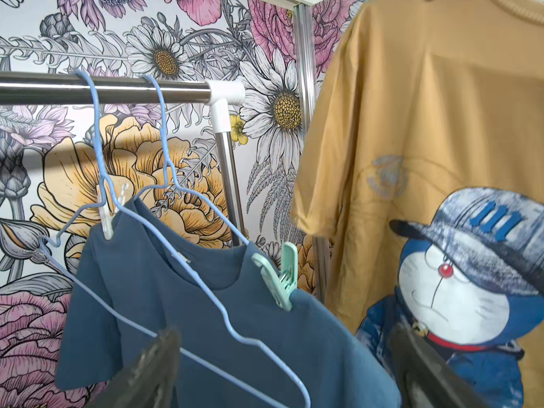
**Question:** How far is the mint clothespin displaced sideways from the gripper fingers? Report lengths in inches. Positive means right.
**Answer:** -0.3

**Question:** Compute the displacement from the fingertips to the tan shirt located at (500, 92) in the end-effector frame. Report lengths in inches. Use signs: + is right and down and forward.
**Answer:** (8.4, -2.0, 8.6)

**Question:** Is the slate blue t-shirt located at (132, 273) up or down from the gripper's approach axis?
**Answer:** down

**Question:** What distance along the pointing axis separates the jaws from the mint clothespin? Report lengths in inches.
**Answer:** 3.7

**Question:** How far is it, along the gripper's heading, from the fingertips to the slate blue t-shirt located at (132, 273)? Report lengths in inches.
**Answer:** 7.9

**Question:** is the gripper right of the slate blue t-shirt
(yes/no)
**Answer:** Yes

